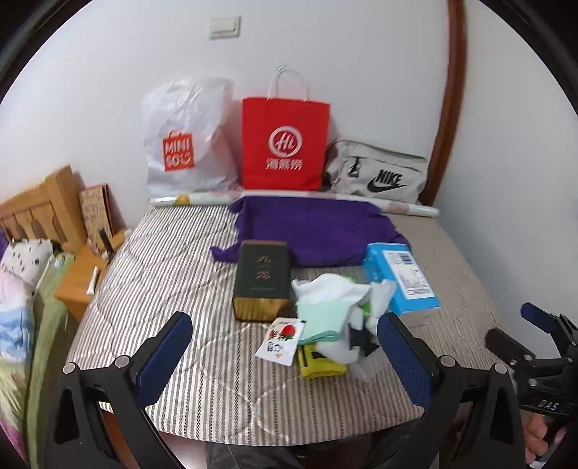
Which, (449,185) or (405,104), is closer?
(405,104)

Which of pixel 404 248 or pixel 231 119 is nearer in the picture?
pixel 404 248

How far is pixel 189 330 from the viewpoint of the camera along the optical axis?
0.100 metres

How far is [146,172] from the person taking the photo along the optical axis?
24.59 inches

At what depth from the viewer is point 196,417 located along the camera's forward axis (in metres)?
0.197

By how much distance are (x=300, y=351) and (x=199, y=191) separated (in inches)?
18.15

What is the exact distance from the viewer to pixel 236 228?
0.480 meters

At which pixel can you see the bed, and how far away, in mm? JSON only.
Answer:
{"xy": [163, 260], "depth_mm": 393}

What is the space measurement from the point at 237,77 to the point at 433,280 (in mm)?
735

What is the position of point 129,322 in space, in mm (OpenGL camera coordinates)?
(-251, -115, -279)

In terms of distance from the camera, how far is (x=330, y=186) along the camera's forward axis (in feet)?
2.199

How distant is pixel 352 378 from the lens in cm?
25.6

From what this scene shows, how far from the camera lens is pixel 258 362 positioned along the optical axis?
268 mm

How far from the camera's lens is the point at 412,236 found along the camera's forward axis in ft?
1.746

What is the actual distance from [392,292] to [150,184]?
628mm

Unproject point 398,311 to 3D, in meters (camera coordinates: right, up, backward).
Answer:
(0.163, -0.088, -0.283)

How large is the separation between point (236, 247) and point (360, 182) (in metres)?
0.412

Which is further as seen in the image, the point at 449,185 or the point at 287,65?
the point at 449,185
